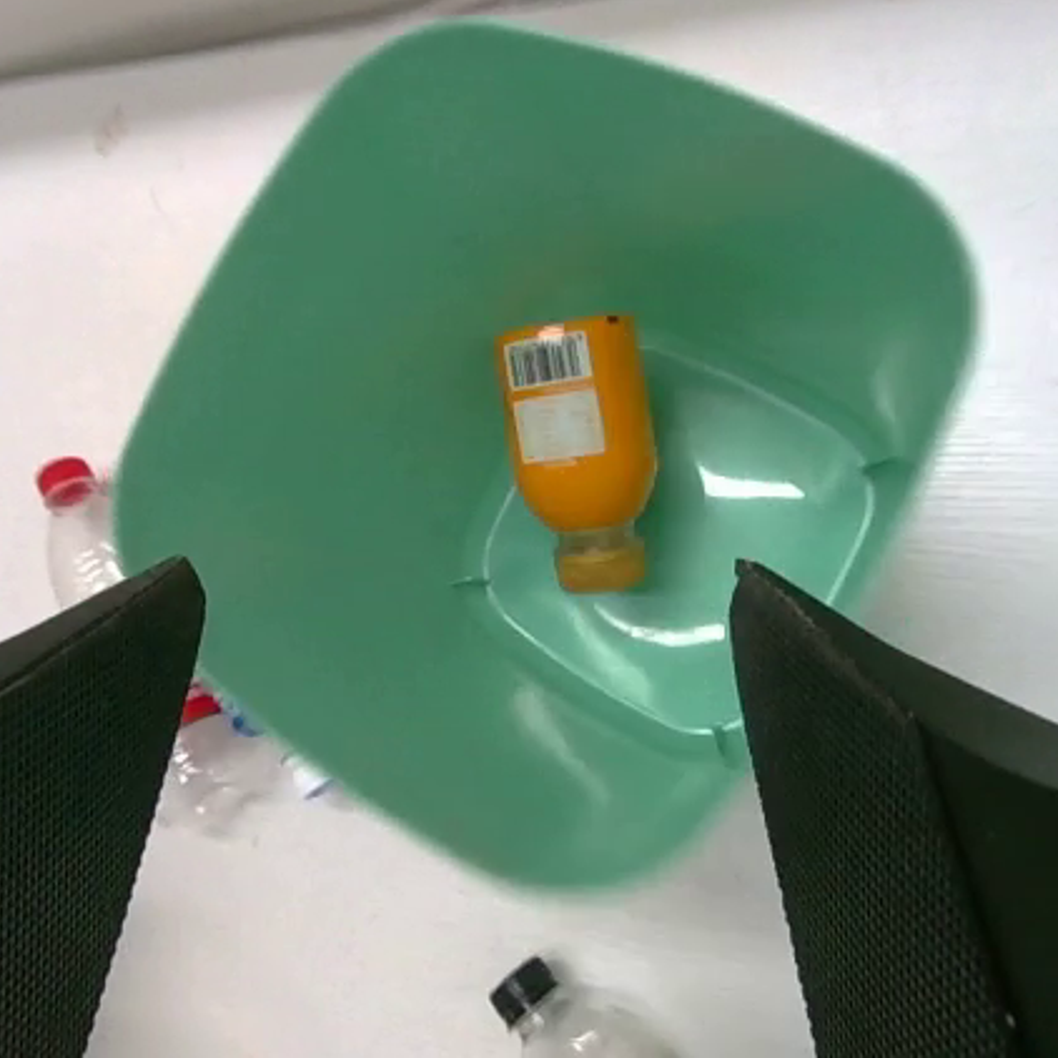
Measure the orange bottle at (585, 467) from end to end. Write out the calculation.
True size ≈ 12.8 cm
Edge pixels: (562, 324), (605, 591)
Apparent size = √((605 − 562)² + (591 − 324)²) = 270 px
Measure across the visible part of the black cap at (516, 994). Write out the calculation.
True size ≈ 3.0 cm
Edge pixels: (496, 1013), (547, 968)
Apparent size = √((547 − 496)² + (1013 − 968)²) = 68 px
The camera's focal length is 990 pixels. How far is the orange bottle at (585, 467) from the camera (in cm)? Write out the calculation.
Distance from the camera = focal length × true size ÷ apparent size = 990 × 12.8 ÷ 270 = 46.9 cm
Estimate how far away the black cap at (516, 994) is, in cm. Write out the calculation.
Distance from the camera = focal length × true size ÷ apparent size = 990 × 3.0 ÷ 68 = 43.7 cm
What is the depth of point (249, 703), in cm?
27.0
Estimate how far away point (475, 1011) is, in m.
0.486
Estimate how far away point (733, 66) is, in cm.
52.7
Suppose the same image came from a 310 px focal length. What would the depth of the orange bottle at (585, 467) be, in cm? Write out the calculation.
Distance from the camera = focal length × true size ÷ apparent size = 310 × 12.8 ÷ 270 = 14.7 cm
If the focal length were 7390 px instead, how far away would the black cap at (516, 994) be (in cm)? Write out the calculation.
Distance from the camera = focal length × true size ÷ apparent size = 7390 × 3.0 ÷ 68 = 326.0 cm
